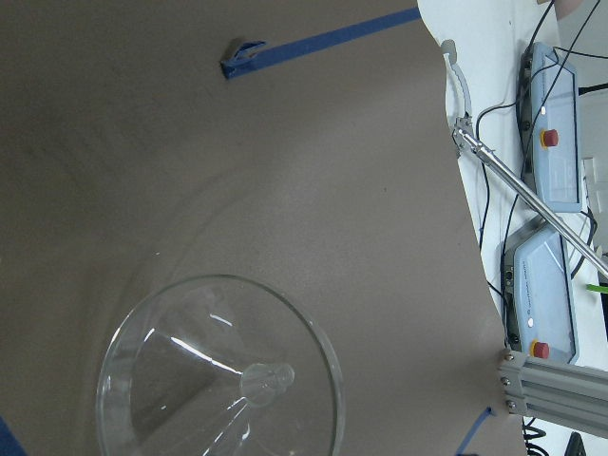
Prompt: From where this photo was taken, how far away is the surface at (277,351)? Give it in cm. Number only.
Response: 28.3

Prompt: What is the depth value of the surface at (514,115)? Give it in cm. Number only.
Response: 76.1

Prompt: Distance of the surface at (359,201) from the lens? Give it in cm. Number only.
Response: 33.7

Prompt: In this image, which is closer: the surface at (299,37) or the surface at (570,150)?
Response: surface at (299,37)

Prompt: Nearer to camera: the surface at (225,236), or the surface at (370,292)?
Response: surface at (225,236)

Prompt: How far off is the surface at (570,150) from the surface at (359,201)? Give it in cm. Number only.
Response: 73.4

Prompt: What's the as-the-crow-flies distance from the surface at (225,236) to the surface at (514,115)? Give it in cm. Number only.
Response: 67.9

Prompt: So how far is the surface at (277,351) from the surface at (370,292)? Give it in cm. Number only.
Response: 9.6

